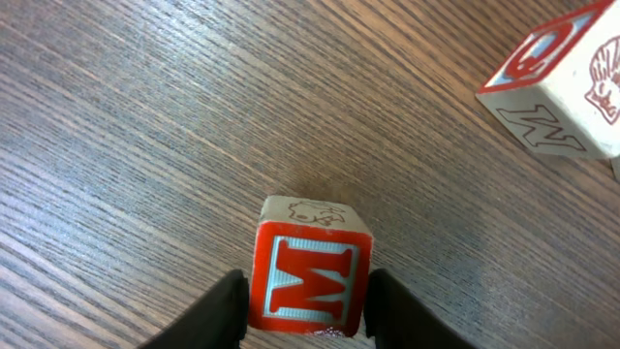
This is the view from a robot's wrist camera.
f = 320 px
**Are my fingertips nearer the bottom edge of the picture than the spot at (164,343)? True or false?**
false

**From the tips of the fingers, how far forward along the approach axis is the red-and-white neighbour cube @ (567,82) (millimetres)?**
11 mm

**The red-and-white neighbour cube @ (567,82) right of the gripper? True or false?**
true

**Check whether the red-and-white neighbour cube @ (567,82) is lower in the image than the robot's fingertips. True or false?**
false

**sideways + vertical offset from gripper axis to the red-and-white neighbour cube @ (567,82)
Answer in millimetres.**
right: 66 mm, up: 58 mm

